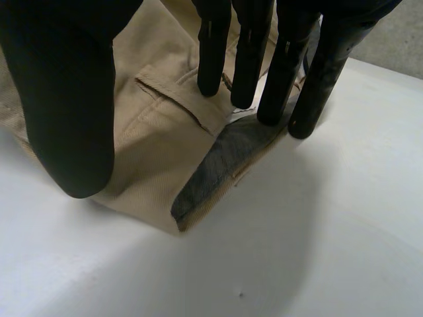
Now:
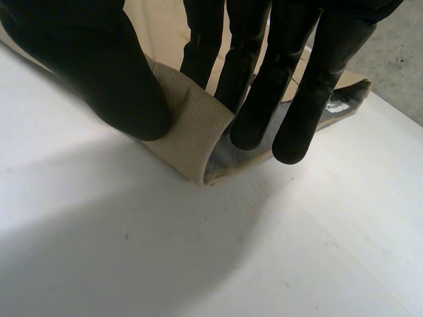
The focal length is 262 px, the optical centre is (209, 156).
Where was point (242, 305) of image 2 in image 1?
out of view
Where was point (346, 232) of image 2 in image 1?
out of view
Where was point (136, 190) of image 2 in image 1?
out of view
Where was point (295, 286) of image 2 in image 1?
out of view
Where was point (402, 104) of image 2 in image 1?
out of view
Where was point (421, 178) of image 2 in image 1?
out of view
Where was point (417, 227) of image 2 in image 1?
out of view
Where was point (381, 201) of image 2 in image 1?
out of view
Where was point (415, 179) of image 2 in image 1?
out of view
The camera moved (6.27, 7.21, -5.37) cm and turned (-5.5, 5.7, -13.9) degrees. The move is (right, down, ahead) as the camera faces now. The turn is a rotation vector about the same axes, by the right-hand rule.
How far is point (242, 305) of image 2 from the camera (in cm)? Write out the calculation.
In image 1: out of view, so can't triangulate
Depth ≈ 10.0 cm
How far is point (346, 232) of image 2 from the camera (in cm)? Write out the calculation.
In image 1: out of view, so can't triangulate
Depth ≈ 15.8 cm
